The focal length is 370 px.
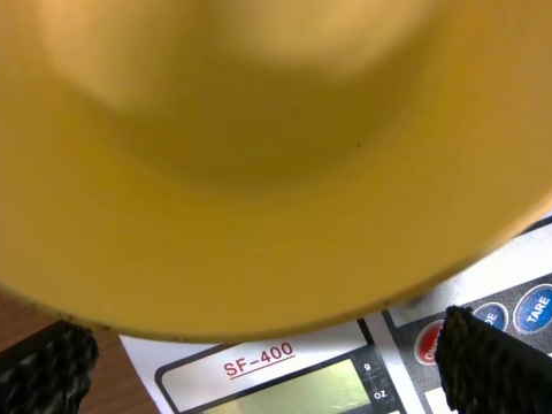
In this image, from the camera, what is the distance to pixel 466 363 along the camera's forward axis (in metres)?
0.09

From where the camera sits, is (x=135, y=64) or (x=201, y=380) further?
(x=201, y=380)

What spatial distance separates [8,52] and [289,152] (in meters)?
0.06

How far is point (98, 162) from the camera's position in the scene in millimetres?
76

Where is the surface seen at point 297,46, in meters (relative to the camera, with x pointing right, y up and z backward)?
(0.005, 0.037, -0.085)

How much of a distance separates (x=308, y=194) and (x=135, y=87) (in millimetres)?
50

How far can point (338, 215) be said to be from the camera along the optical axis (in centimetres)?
6.2

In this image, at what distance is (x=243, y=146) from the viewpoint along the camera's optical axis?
8.8 cm

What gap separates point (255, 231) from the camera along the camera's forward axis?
0.07m

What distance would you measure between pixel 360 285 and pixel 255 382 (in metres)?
0.08

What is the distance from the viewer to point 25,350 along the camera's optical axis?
72 millimetres

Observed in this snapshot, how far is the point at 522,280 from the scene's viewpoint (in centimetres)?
10.4

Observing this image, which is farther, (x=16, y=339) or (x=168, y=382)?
(x=16, y=339)

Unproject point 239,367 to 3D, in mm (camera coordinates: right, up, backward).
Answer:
(-11, -50, -115)

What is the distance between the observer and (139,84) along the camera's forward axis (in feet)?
0.29

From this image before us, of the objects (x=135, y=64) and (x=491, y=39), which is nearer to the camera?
(x=491, y=39)

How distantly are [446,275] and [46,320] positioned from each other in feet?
0.50

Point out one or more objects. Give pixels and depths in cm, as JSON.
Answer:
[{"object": "bowl", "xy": [240, 150], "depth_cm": 8.8}]
